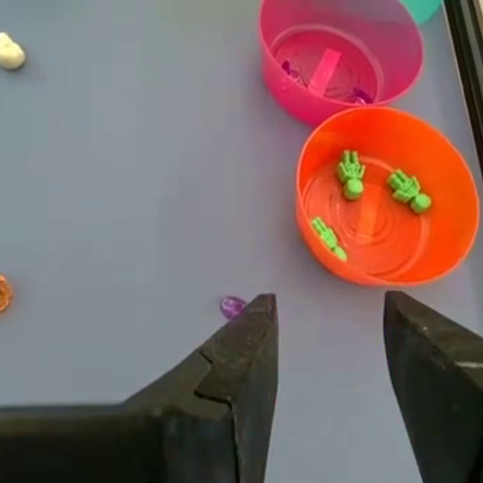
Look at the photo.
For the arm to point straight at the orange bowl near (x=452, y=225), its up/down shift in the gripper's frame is 4 cm down.
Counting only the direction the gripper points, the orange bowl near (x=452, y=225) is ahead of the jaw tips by 18 cm.
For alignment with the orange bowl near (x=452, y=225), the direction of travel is right.
